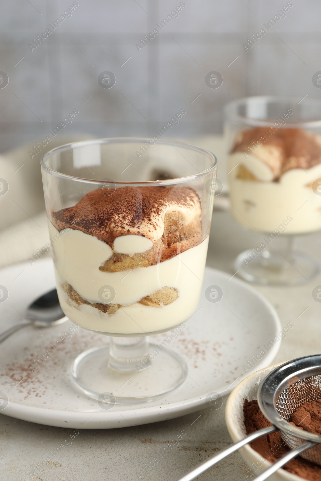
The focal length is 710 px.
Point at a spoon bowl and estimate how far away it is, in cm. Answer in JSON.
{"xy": [46, 310], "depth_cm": 42.2}
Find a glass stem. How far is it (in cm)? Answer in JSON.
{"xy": [129, 354], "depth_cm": 37.5}
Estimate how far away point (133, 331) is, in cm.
33.9
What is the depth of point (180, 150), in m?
0.36
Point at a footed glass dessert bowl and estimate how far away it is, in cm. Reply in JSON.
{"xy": [128, 255], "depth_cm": 32.2}
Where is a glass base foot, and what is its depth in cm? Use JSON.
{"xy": [128, 381], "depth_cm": 36.4}
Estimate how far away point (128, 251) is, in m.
0.32
